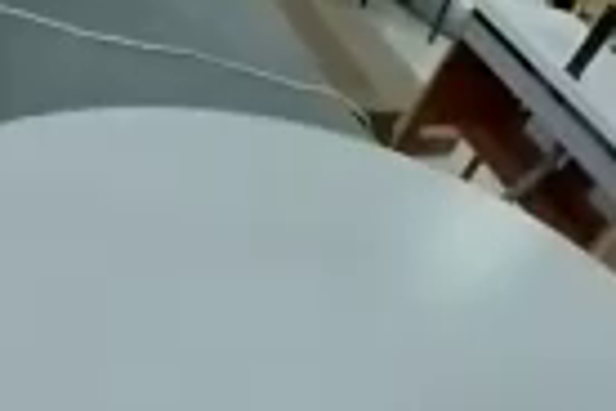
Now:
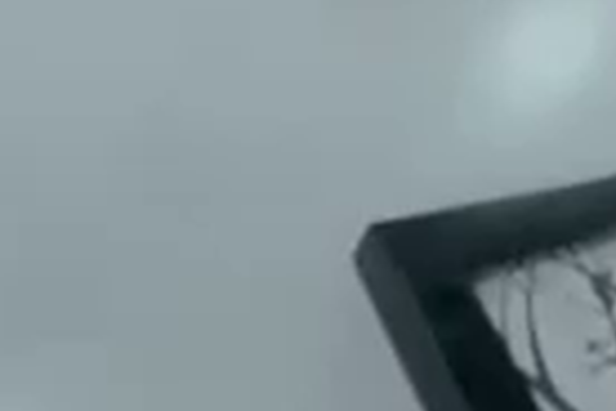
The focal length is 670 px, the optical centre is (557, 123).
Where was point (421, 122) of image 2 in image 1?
out of view
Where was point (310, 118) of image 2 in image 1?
out of view
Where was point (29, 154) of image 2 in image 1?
out of view
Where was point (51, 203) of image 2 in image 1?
out of view
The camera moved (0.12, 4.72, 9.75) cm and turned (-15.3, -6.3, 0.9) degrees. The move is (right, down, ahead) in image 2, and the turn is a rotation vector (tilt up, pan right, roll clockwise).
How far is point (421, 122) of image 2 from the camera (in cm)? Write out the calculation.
In image 1: out of view, so can't triangulate
Depth ≈ 19.1 cm
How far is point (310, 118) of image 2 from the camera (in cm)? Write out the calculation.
In image 1: out of view, so can't triangulate
Depth ≈ 17.0 cm
